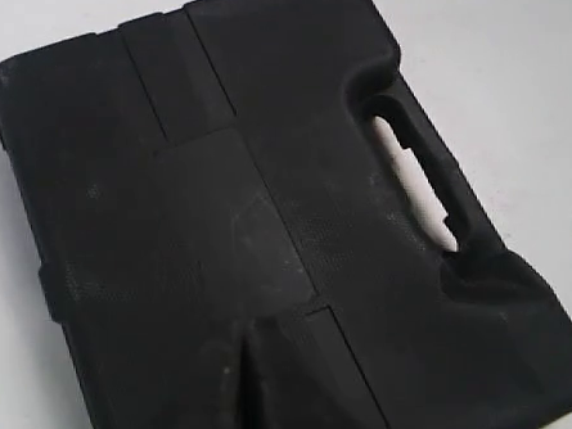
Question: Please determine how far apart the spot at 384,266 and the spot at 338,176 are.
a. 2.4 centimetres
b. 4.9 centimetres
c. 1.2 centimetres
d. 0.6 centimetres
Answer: b. 4.9 centimetres

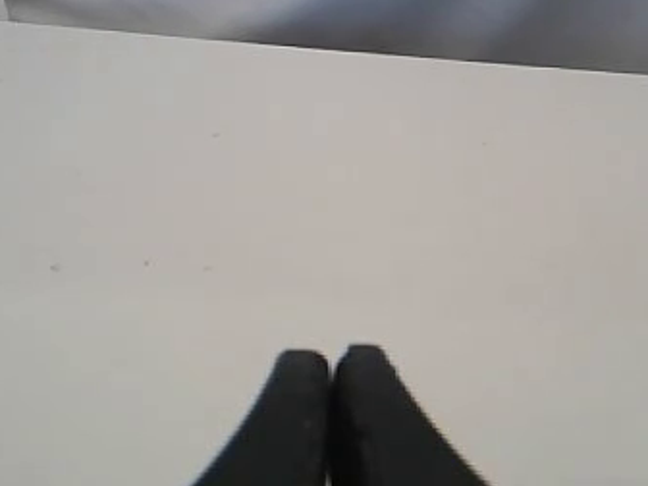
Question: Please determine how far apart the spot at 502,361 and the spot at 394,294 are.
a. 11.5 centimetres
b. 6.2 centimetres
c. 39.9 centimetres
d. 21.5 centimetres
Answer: b. 6.2 centimetres

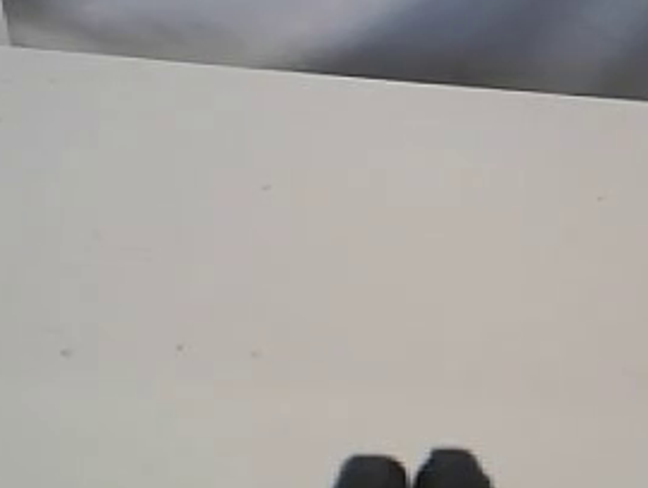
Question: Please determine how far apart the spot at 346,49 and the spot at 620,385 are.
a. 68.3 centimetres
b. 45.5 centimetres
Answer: b. 45.5 centimetres

